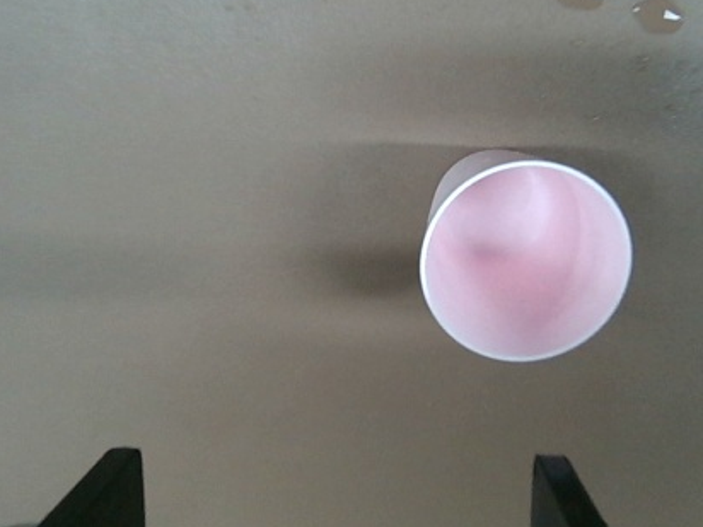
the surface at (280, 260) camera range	13.0 inches
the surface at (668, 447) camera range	14.1 inches
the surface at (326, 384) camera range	13.9 inches
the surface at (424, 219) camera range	12.6 inches
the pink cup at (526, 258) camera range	12.4 inches
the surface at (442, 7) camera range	11.3 inches
